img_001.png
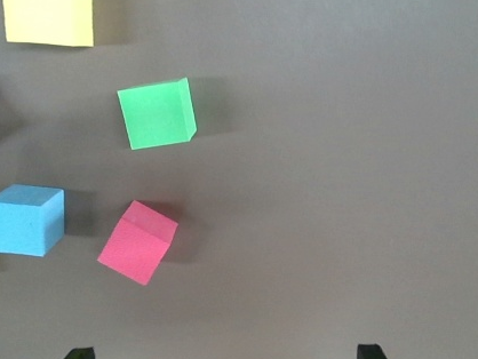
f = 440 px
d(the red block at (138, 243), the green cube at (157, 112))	14.3 cm.
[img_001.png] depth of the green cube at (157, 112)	44.4 cm.
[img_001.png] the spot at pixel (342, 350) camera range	58.5 cm.
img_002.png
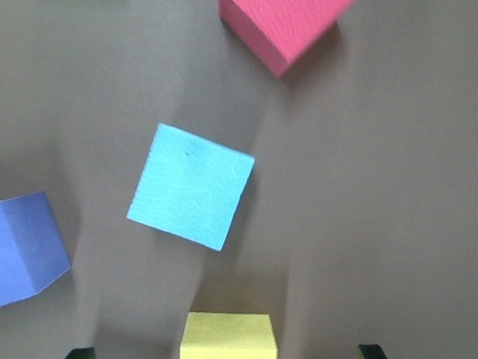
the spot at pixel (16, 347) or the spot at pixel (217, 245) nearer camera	The spot at pixel (217, 245).
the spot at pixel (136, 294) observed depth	32.7 cm.
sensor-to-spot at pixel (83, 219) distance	32.2 cm.
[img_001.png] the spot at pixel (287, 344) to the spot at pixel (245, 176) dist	24.1 cm.
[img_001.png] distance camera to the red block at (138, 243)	48.2 cm.
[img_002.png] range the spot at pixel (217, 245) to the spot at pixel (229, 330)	7.0 cm.
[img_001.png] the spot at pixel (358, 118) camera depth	49.6 cm.
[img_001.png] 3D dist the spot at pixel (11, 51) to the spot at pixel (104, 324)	35.2 cm.
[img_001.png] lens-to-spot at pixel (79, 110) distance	50.5 cm.
